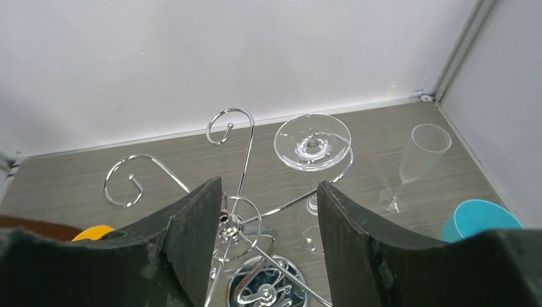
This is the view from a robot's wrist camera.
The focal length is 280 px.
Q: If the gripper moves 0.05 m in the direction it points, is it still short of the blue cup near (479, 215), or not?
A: Yes
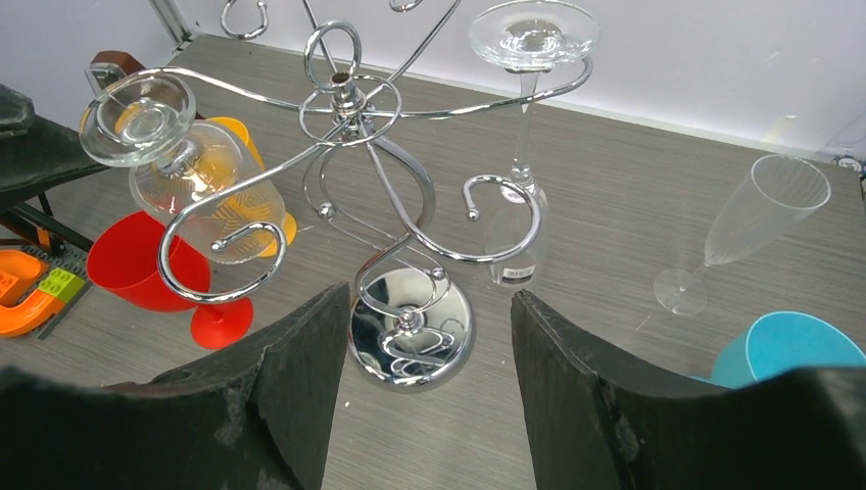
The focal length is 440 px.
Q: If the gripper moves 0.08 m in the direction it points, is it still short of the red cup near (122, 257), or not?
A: Yes
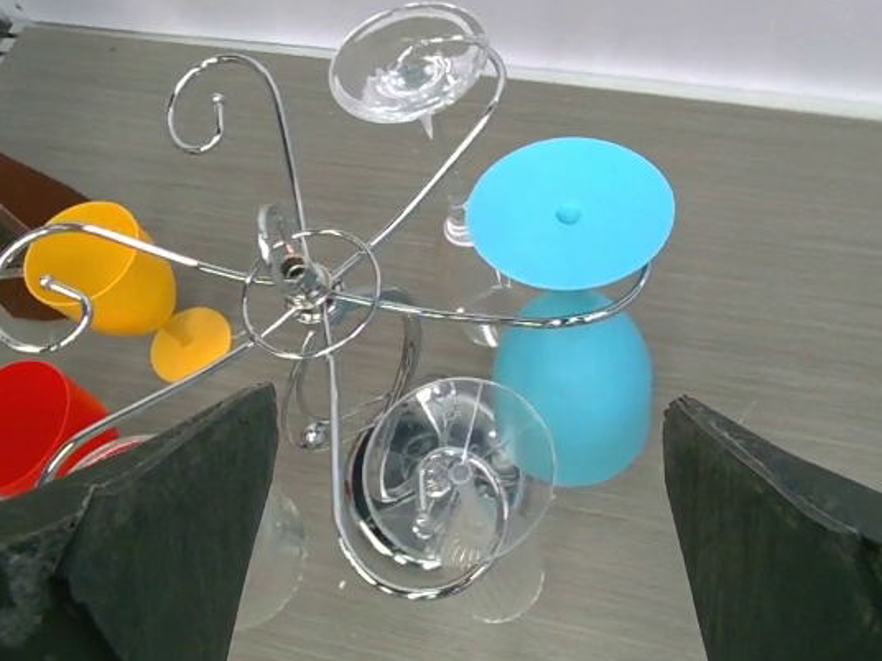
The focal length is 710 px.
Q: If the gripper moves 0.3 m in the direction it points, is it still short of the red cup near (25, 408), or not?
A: No
